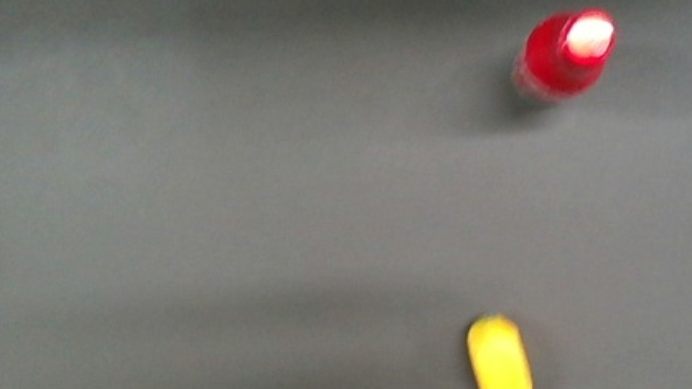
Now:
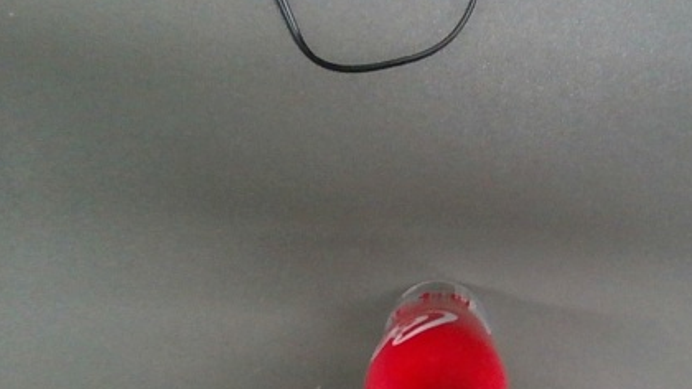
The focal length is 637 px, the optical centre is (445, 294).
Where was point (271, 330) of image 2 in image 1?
[432, 82]
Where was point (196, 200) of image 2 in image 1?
out of view
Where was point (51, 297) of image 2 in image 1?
[291, 77]
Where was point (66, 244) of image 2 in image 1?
[298, 40]
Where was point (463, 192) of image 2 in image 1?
out of view
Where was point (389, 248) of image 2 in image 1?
[503, 15]
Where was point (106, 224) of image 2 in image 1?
[322, 23]
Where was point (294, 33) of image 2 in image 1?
out of view
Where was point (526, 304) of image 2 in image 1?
hidden
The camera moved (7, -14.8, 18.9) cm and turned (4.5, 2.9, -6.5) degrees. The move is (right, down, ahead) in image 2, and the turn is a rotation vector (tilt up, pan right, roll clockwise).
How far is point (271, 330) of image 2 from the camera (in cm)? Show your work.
In image 1: (432, 82)
Lens distortion: small
With the camera's turn undone = (432, 82) rotated by (-4.5, -2.9, 6.5) degrees = (421, 134)
Disparity in y = 134 - 330 = -196 px
Pixels from centre = 134 - 294 = -160 px
Depth = (focal length × move down - pixels from centre × move ahead) / disparity = (637 × (-14.8) - (-160) × 18.9) / (-196) = (-9427.6 - (-3024)) / (-196) = -6403.6 / (-196) = 32.7 cm
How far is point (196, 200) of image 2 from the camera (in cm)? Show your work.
In image 1: out of view, so can't triangulate
Estimated depth ≈ 31.3 cm
